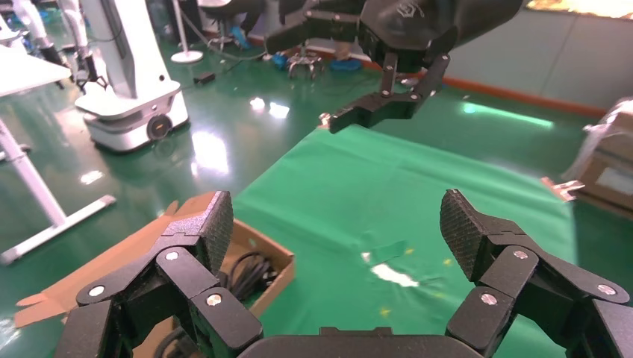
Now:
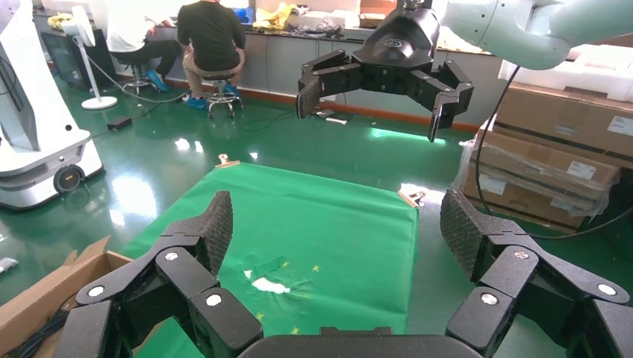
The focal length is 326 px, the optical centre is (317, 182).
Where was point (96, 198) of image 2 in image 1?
[180, 148]
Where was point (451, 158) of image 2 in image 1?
[563, 144]
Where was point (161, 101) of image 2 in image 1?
[243, 58]
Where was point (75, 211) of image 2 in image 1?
[162, 159]
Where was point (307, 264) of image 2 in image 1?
[436, 255]
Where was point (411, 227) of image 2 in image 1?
[565, 226]
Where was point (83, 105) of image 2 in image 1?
[172, 58]
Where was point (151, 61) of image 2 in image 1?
[236, 17]
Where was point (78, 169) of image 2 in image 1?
[168, 119]
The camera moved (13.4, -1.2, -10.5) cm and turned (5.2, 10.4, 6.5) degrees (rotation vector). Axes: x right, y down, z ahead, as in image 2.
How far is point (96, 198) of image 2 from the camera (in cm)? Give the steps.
Match in image 1: (180, 148)
Lens distortion: small
With the camera's turn undone = (180, 148) rotated by (-5.2, -10.4, -6.5) degrees = (103, 197)
Disparity in x = 103 - 96 = 7 px, too small to triangulate
Depth by eye: about 213.6 cm
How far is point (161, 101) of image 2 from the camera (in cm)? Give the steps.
Match in image 1: (243, 58)
Lens distortion: small
With the camera's turn undone = (243, 58) rotated by (-5.2, -10.4, -6.5) degrees = (168, 97)
Disparity in x = 168 - 161 = 7 px, too small to triangulate
Depth by eye: about 368.9 cm
